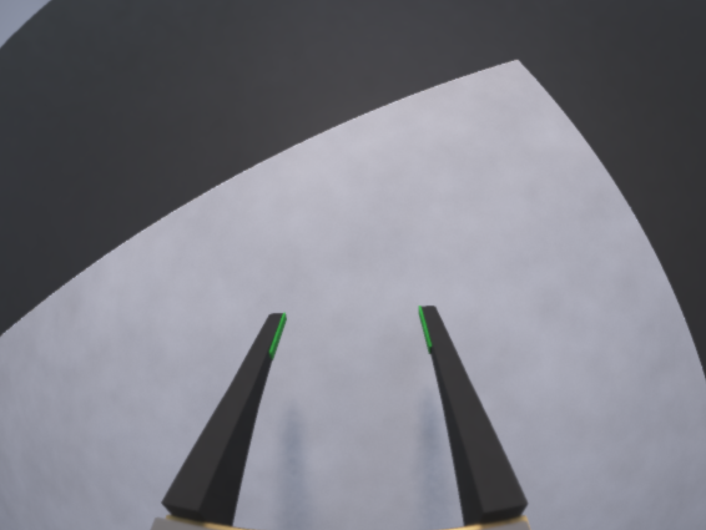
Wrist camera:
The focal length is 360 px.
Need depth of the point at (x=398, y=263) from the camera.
19.2 centimeters

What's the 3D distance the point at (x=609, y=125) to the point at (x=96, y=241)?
203.2 centimeters

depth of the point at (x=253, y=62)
126.4 centimeters

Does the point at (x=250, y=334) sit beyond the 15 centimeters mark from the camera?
Yes

